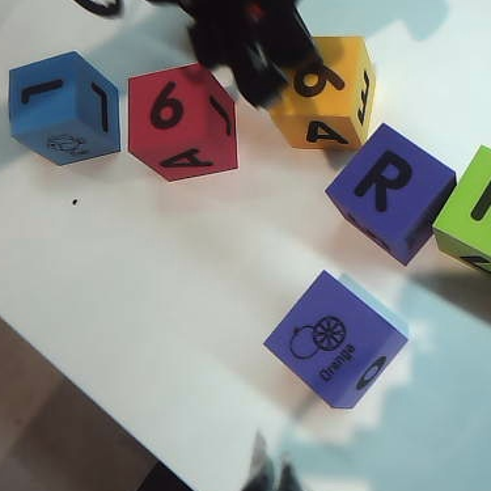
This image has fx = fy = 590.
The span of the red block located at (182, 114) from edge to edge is 7 cm.
